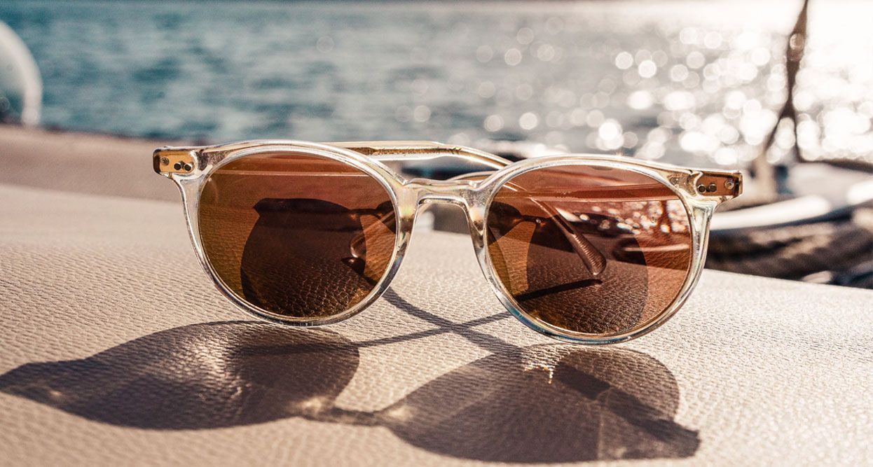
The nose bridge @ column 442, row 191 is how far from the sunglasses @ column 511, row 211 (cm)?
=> 1.8
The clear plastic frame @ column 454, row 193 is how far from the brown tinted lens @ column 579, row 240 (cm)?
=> 3.3
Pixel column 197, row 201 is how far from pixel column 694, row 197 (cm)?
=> 12.0
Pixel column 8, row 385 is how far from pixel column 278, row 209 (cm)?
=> 8.1
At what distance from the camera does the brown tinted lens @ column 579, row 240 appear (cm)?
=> 27.9
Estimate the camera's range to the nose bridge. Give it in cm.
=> 28.5
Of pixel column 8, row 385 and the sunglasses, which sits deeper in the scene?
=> sunglasses
